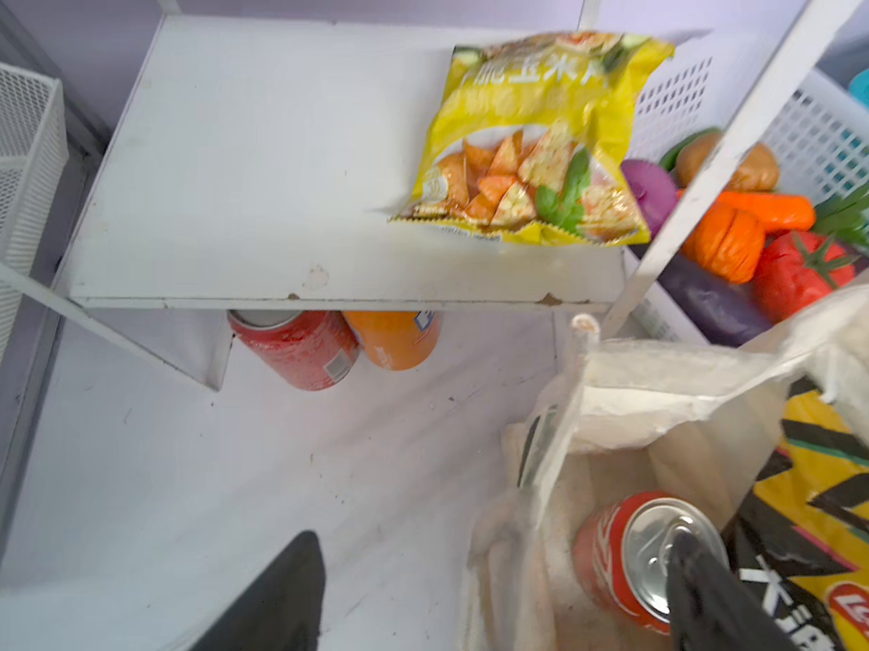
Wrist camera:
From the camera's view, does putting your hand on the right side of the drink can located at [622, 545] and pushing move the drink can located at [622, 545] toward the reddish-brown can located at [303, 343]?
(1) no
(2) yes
2

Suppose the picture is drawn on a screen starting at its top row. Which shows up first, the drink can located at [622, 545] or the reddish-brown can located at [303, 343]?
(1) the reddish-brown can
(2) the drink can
1

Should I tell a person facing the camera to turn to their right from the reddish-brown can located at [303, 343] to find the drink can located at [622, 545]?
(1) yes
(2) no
2

